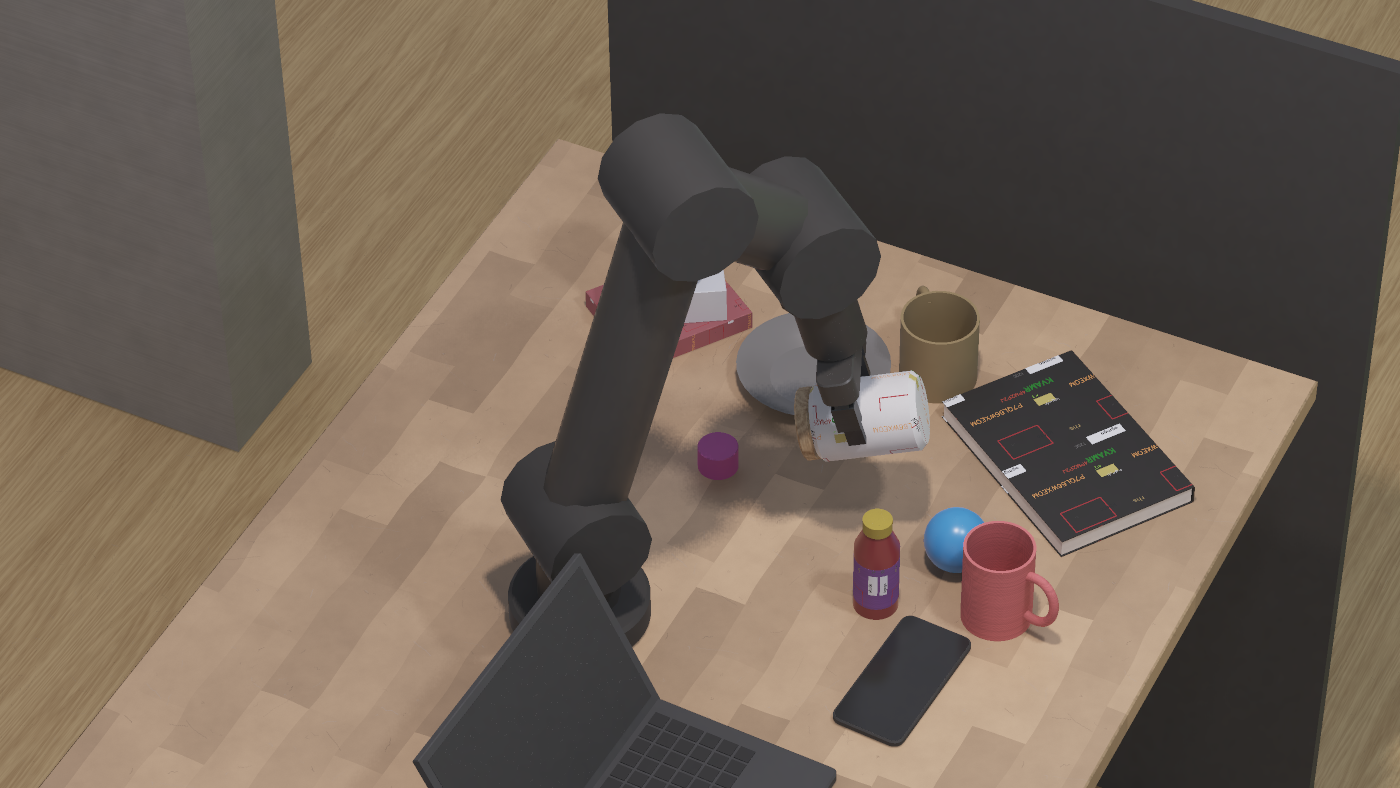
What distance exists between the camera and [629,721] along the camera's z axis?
4.16m

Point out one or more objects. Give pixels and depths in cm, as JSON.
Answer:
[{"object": "ball", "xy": [949, 537], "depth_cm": 429.1}, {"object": "phone", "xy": [902, 681], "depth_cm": 421.8}]

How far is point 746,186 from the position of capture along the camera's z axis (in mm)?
4003

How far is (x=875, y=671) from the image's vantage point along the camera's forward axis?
4228 mm

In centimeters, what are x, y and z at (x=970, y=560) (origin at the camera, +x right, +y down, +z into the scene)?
(26.7, 16.4, 421.1)

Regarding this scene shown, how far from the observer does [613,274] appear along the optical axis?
158.10 inches

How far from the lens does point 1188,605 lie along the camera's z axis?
430.0 centimetres

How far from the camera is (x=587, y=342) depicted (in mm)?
4077

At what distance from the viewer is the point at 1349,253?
15.082 feet

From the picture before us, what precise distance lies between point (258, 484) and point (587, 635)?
1722 mm

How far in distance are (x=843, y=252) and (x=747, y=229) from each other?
14.2cm

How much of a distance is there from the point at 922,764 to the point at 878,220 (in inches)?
36.71

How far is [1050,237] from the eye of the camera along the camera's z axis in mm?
4787

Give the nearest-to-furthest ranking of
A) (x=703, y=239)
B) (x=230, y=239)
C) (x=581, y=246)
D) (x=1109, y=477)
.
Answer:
(x=703, y=239), (x=1109, y=477), (x=581, y=246), (x=230, y=239)

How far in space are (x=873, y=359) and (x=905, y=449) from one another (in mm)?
281

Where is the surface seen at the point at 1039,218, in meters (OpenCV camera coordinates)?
(0.380, -0.197, 4.776)

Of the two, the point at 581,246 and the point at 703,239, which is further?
the point at 581,246

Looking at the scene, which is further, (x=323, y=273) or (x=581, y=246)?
(x=323, y=273)
